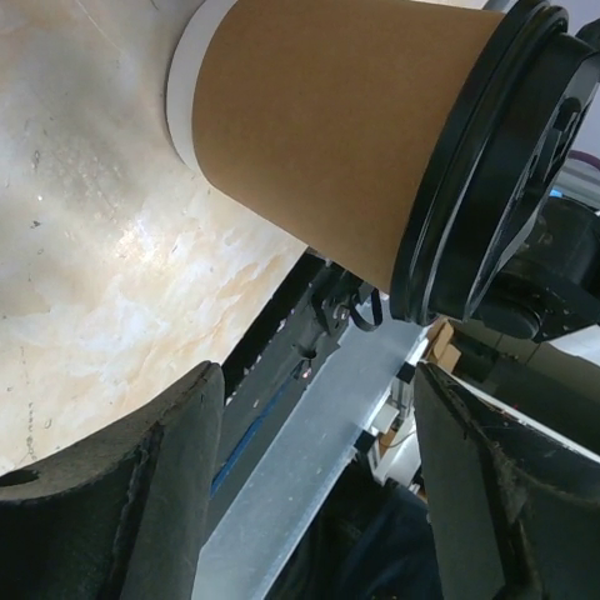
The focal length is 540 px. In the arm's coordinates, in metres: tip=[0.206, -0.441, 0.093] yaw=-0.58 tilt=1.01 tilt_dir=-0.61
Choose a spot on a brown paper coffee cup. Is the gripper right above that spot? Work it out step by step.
Brown paper coffee cup: at (316, 81)
Where the gripper would land: (116, 260)
Error right in the picture ≈ 0.037 m
Error up in the picture ≈ 0.060 m
Picture right, in the arm's axes = (cos(yaw), sin(yaw)) = (cos(-0.58), sin(-0.58)) = (0.836, -0.548)
Picture up, in the arm's axes = (-sin(yaw), cos(yaw)) = (0.548, 0.836)
Move = error right * picture right + error up * picture up = 0.037 * (0.836, -0.548) + 0.060 * (0.548, 0.836) = (0.064, 0.030) m
Target = tip + move = (0.206, -0.441) + (0.064, 0.030) = (0.270, -0.411) m
Length of the move = sqrt(0.064^2 + 0.030^2) = 0.071 m
Lined up (within 0.02 m)? 0.071 >= 0.02, so no
